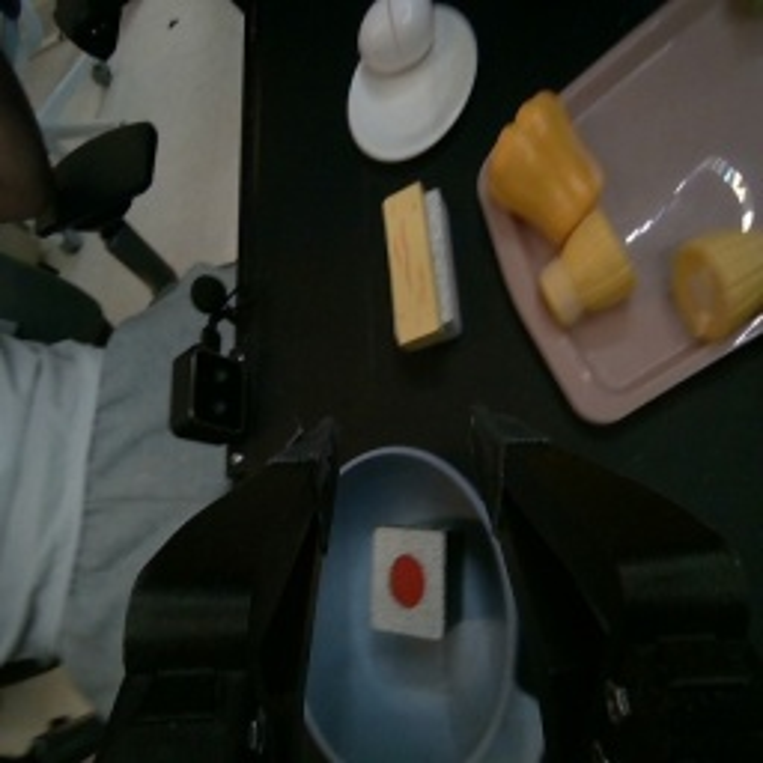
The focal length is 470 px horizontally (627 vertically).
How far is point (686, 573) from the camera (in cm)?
7.1
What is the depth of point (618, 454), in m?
0.24
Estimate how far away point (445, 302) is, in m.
0.29
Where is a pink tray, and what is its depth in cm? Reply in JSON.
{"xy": [692, 225], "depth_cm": 25.1}
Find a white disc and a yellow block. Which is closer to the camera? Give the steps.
White disc: at (406, 87), depth ≈ 35.3 cm
Yellow block: at (415, 266), depth ≈ 29.0 cm
Compare the depths: 29.0 < 35.3
Closer: yellow block
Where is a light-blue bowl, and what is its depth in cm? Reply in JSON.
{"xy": [347, 642], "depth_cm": 27.5}
